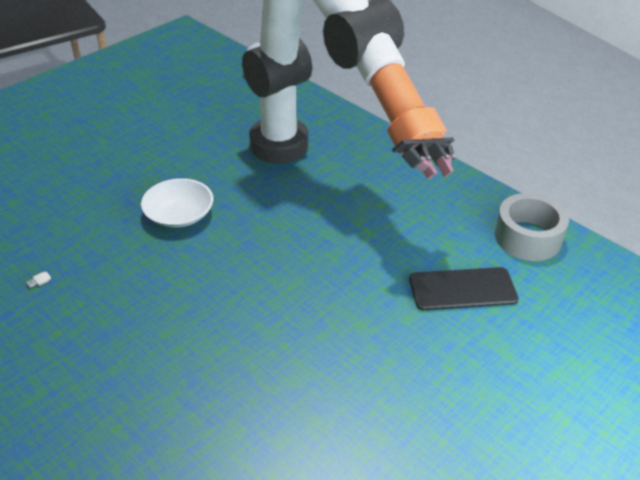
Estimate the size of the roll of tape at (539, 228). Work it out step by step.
Physical size ~ 9.8 cm
Endpoints: (498, 218), (564, 235)
Size in the image = sqrt((564 - 498)**2 + (235 - 218)**2) = 68 px
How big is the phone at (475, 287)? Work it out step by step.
Physical size ~ 14.7 cm
Endpoints: (412, 291), (513, 285)
Size in the image = sqrt((513 - 412)**2 + (291 - 285)**2) = 101 px
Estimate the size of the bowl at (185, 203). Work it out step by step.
Physical size ~ 10.8 cm
Endpoints: (142, 203), (211, 203)
Size in the image = 211 - 142 = 69 px
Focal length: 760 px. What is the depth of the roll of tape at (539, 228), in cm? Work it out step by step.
Depth = focal length * physical size / size in the image = 760 * 9.8 / 68 = 109.5 cm
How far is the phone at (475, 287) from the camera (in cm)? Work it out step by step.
Depth = focal length * physical size / size in the image = 760 * 14.7 / 101 = 110.6 cm
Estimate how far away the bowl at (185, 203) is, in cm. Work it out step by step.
Depth = focal length * physical size / size in the image = 760 * 10.8 / 69 = 119.0 cm
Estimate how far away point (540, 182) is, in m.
2.729
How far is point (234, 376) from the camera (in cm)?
98.0
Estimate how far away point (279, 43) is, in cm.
117.0
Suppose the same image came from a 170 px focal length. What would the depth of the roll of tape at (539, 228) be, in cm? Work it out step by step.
Depth = focal length * physical size / size in the image = 170 * 9.8 / 68 = 24.5 cm
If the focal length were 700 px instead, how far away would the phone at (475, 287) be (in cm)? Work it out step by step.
Depth = focal length * physical size / size in the image = 700 * 14.7 / 101 = 101.9 cm
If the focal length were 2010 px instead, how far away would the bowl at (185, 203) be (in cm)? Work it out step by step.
Depth = focal length * physical size / size in the image = 2010 * 10.8 / 69 = 314.6 cm
